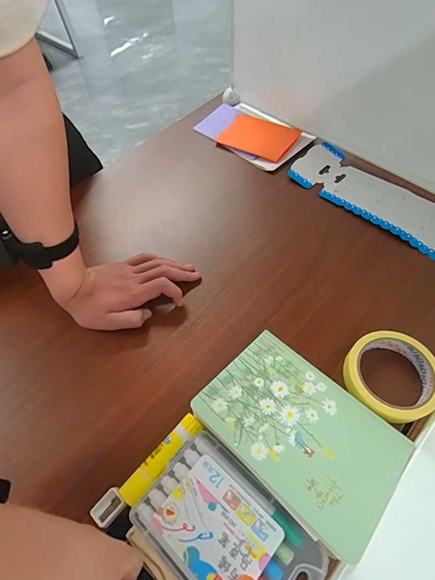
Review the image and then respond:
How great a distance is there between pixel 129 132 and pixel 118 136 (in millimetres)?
69

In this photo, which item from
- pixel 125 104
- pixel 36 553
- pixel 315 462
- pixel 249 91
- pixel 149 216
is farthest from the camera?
pixel 125 104

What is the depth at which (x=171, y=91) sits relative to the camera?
6.256ft

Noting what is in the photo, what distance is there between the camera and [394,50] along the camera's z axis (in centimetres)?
36.4

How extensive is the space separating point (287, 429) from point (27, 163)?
0.342 meters

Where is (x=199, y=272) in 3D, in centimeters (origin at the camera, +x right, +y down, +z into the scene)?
(-2.6, -2.5, 48.1)

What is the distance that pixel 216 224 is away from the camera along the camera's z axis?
531 millimetres

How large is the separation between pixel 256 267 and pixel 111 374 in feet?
0.779

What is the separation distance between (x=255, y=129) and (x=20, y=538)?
2.190 ft

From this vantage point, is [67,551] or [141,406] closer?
[67,551]

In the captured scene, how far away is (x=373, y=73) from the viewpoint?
0.421 meters

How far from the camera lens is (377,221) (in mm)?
503

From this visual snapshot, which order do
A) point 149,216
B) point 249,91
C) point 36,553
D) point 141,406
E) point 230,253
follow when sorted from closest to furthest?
1. point 36,553
2. point 141,406
3. point 230,253
4. point 149,216
5. point 249,91

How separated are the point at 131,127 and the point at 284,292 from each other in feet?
6.007

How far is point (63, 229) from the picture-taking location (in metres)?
0.361

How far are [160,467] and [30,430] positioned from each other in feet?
0.514

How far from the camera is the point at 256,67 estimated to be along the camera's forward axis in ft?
2.006

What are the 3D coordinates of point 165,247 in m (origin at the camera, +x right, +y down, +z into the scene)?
(-0.077, -0.062, 0.506)

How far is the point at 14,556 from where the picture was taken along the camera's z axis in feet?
0.703

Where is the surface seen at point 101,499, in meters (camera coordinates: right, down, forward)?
(-0.114, 0.205, 0.335)

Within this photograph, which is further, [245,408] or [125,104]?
[125,104]

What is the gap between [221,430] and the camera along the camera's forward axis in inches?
12.97

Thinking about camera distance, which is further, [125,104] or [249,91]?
[125,104]
